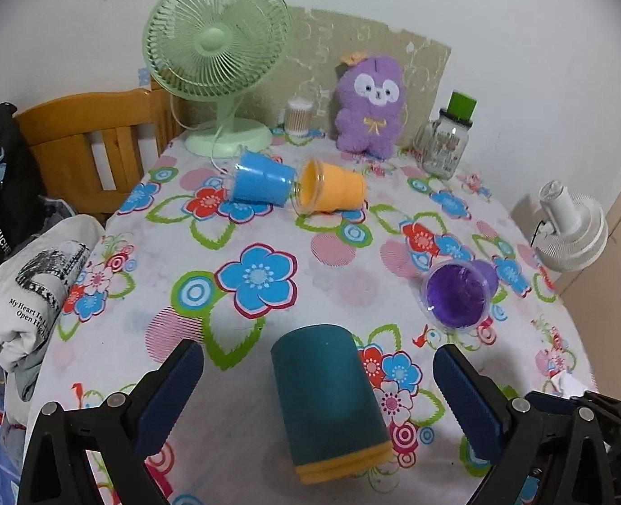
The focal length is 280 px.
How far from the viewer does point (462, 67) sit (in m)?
0.466

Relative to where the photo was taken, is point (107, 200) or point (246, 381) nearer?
point (246, 381)

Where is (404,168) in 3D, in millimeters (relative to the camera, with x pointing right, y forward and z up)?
(191, 525, 173)

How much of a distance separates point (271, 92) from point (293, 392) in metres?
0.576

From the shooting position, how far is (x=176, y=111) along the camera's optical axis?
49.0 centimetres

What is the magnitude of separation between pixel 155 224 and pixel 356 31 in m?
0.522

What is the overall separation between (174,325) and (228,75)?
1.119ft

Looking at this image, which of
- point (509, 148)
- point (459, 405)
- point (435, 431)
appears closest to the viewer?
point (459, 405)

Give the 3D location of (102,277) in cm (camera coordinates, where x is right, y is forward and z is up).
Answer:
(-23.3, 24.6, -2.6)

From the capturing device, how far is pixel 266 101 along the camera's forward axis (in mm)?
543

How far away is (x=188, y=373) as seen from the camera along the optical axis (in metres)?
0.093

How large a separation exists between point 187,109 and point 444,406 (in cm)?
69.8

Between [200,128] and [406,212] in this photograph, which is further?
[200,128]

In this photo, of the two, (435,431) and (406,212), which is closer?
(435,431)

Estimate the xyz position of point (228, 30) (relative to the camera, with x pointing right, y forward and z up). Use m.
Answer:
(-0.111, 0.268, 0.296)

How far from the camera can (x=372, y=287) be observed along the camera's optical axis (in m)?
0.294

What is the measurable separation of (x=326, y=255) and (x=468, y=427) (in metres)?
0.257

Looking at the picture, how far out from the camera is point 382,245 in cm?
34.5

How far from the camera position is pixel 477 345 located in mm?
254

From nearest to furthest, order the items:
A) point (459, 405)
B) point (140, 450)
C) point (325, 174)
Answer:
point (140, 450) < point (459, 405) < point (325, 174)

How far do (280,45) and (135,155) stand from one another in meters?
0.467

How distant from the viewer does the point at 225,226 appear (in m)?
0.331

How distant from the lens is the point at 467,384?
77 millimetres
